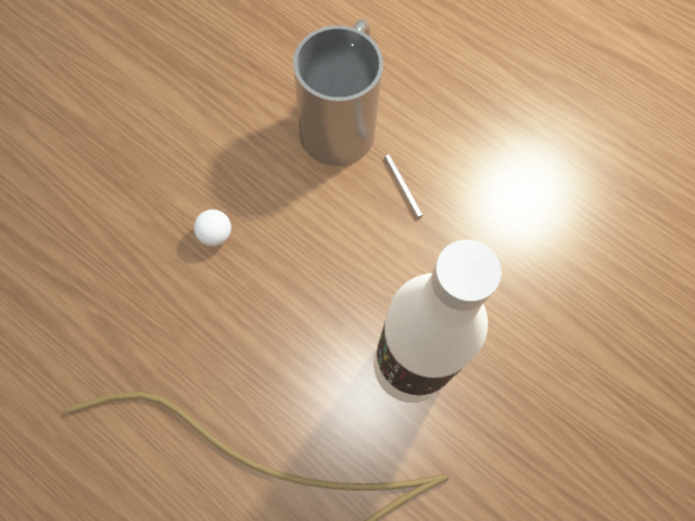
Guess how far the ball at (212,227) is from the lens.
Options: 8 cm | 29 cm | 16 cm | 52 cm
52 cm
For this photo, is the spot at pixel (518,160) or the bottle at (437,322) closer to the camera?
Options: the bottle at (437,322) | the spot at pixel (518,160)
the bottle at (437,322)
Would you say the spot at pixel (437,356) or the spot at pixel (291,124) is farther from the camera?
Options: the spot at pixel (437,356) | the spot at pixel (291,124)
the spot at pixel (291,124)
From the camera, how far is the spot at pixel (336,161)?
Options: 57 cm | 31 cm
57 cm
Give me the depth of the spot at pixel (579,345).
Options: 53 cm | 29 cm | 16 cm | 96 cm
53 cm
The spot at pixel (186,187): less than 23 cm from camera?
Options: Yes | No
No
